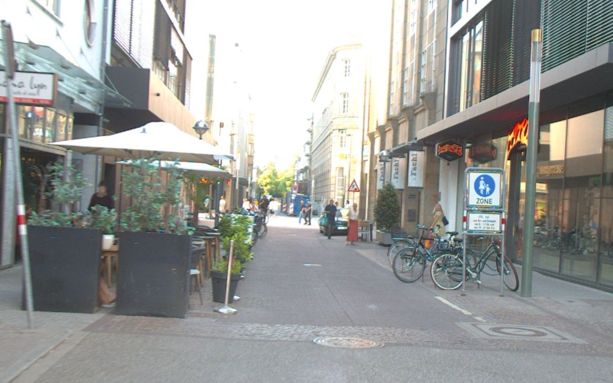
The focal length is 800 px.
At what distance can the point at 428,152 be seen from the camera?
1297 inches

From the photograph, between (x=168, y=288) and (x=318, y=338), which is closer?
(x=318, y=338)

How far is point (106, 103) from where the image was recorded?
20.8 m

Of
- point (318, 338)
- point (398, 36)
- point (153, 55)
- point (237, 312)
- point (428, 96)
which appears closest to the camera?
point (318, 338)

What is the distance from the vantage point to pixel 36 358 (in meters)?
7.18

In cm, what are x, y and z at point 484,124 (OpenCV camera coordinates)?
(516, -185, 2309)

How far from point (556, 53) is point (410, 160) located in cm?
1482

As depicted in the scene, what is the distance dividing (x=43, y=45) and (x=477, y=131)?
1423 centimetres

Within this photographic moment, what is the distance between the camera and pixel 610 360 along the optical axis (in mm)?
8464

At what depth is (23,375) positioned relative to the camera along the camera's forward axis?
21.8 ft

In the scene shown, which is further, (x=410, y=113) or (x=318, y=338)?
(x=410, y=113)

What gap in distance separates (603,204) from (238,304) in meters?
8.10

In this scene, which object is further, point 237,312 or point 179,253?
point 237,312

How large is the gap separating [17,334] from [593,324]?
7820 millimetres

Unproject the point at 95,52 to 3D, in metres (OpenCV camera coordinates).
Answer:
(-5.29, -3.32, 20.01)

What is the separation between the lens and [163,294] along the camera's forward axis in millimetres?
9870

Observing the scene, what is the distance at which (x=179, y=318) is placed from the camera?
32.2 feet

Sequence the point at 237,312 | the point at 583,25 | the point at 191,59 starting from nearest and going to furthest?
1. the point at 237,312
2. the point at 583,25
3. the point at 191,59

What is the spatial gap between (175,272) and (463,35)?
20952mm

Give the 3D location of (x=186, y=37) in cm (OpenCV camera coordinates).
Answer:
(-569, -699, 3809)

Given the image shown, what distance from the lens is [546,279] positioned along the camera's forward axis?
59.2 ft

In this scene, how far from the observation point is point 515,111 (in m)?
20.0

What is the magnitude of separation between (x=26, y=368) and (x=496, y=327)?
6.09 m
